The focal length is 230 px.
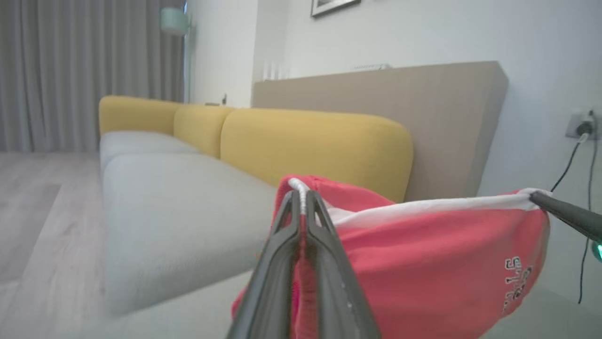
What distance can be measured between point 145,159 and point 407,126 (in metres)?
1.175

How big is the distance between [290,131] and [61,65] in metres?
2.977

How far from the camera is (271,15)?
1.717 meters

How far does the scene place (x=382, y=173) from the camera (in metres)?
0.737

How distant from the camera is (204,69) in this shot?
2498mm

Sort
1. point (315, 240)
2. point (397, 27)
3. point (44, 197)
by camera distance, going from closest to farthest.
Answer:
point (315, 240), point (397, 27), point (44, 197)

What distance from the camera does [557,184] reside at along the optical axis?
0.708 metres

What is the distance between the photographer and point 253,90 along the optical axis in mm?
1775

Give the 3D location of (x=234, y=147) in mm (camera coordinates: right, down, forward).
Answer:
(-387, -191, 1349)

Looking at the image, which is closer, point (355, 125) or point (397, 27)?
point (355, 125)

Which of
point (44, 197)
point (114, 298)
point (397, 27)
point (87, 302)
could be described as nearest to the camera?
point (114, 298)

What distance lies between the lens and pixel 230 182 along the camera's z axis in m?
0.877

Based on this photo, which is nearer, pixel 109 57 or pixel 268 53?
pixel 268 53

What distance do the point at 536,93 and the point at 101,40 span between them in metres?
3.707

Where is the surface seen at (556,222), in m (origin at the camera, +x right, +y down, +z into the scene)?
(0.905, 0.151, 0.767)

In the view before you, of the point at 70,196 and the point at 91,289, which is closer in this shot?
the point at 91,289

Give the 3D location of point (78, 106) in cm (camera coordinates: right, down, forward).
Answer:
(-247.0, -81.9, 244.7)

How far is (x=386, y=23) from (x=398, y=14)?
0.226 ft

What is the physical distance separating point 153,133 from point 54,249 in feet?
4.584

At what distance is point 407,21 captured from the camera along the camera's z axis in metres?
1.127

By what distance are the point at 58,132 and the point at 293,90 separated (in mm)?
2770

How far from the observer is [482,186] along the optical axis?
3.079 feet

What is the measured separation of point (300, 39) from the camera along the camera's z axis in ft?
5.628
